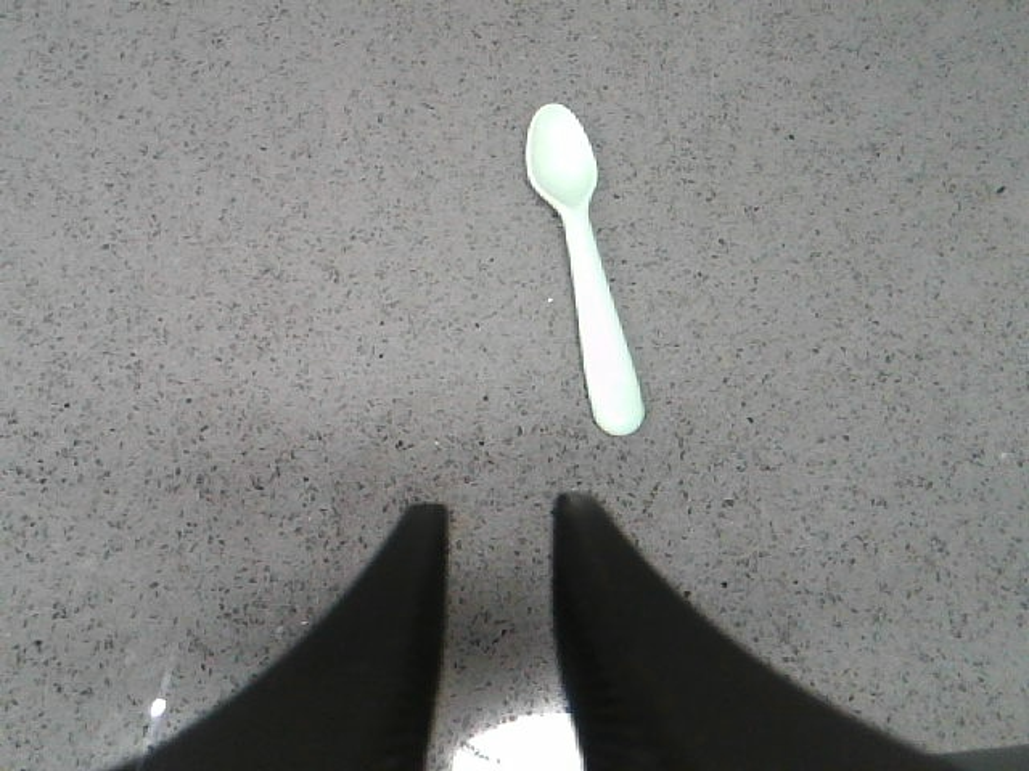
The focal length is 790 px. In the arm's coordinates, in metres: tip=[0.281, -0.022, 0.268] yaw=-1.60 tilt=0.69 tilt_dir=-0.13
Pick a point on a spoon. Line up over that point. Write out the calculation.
Spoon: pixel (558, 153)
Spot straight below the gripper: (443, 581)
Gap right in the picture ≈ 0.050 m
Gap up in the picture ≈ 0.191 m
Picture right, in the arm's axes = (cos(yaw), sin(yaw)) = (cos(-1.60), sin(-1.60)) = (-0.029, -1.000)
Picture up, in the arm's axes = (-sin(yaw), cos(yaw)) = (1.000, -0.029)
Move = gap right × picture right + gap up × picture up = 0.050 × (-0.029, -1.000) + 0.191 × (1.000, -0.029) = (0.190, -0.056) m
New position = tip + move = (0.281, -0.022) + (0.190, -0.056) = (0.471, -0.078) m
Distance to move = √(0.190² + (-0.056)²) = 0.198 m
Lined up already (within 0.02 m)? 0.198 ≥ 0.02, so no
